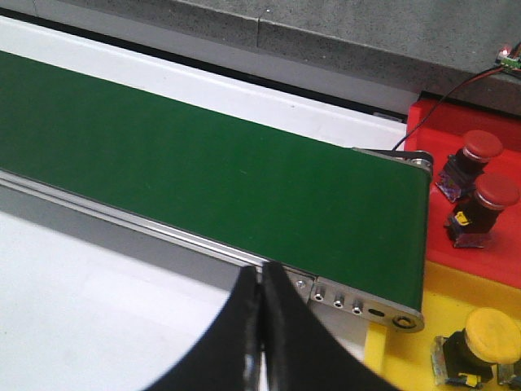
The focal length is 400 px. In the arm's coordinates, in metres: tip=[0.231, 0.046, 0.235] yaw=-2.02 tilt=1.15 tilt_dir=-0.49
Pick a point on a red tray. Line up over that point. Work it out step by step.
Red tray: at (467, 253)
Where the gripper would land: below the picture
Error right in the picture ≈ 0.221 m
Error up in the picture ≈ 0.177 m
Picture right, in the arm's axes = (cos(yaw), sin(yaw)) = (cos(-2.02), sin(-2.02)) = (-0.434, -0.901)
Picture up, in the arm's axes = (-sin(yaw), cos(yaw)) = (0.901, -0.434)
Move = error right · picture right + error up · picture up = 0.221 · (-0.434, -0.901) + 0.177 · (0.901, -0.434) = (0.064, -0.276) m
Goal = tip + move = (0.231, 0.046) + (0.064, -0.276) = (0.295, -0.230) m
Length of the move = √(0.064² + (-0.276)²) = 0.283 m
Lined up to begin with (within 0.02 m)? 0.283 ≥ 0.02, so no
